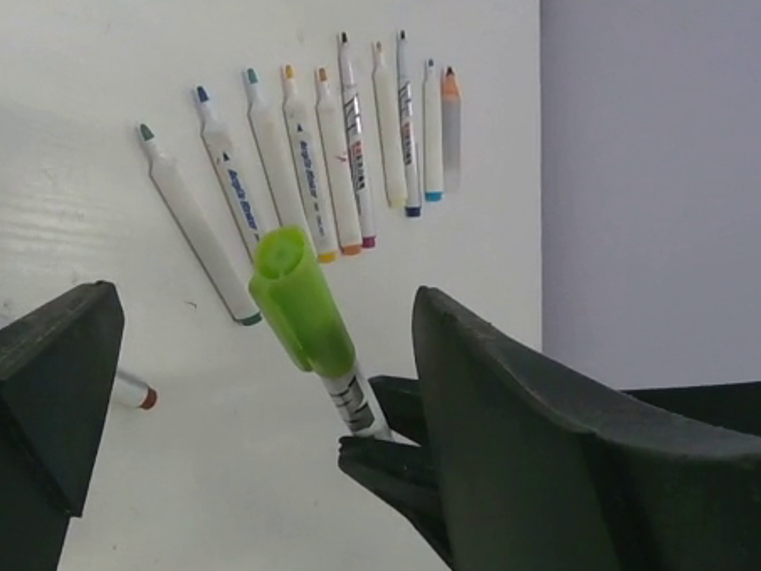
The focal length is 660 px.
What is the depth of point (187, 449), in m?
0.29
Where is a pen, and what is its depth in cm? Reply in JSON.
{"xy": [289, 289], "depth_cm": 12.3}
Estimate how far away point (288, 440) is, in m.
0.35
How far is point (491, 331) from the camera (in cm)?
11.1
